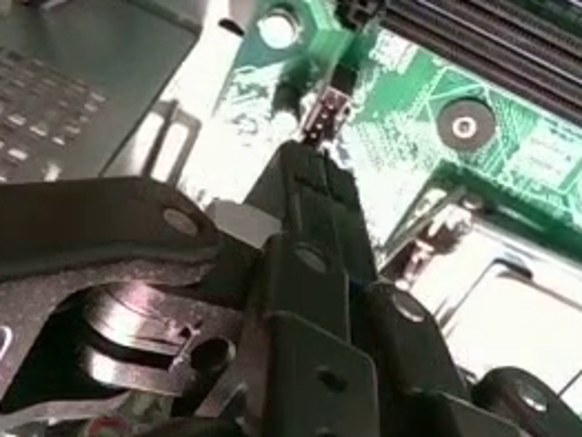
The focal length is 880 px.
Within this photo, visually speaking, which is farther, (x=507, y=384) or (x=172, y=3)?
(x=172, y=3)

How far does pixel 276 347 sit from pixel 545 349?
0.412ft

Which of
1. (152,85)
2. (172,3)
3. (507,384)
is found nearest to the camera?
(507,384)

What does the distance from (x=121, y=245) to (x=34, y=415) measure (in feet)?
0.076

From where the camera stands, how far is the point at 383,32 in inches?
7.03

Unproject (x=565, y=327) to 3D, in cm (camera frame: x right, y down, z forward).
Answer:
(6.2, 2.5, 20.1)

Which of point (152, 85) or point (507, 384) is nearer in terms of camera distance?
point (507, 384)

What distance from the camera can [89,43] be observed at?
0.173 meters

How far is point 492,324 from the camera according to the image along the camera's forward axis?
0.670 feet

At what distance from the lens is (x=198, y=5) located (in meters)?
0.190

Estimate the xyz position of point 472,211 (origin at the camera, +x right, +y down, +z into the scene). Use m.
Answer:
(0.039, -0.001, 0.193)

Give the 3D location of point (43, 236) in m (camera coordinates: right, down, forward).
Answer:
(-0.028, 0.002, 0.098)

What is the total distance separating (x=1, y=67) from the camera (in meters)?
0.157

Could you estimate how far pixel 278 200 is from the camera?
14.8cm

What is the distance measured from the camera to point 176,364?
11.5 centimetres

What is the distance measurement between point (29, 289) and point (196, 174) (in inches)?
4.48

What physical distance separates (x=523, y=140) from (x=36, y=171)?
0.100 m

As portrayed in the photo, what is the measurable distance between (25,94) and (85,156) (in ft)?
0.058

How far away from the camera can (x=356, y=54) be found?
0.182m

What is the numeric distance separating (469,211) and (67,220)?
0.111m

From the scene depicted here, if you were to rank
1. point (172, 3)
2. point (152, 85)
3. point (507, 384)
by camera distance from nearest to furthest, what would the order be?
1. point (507, 384)
2. point (152, 85)
3. point (172, 3)

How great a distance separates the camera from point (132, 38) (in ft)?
0.592
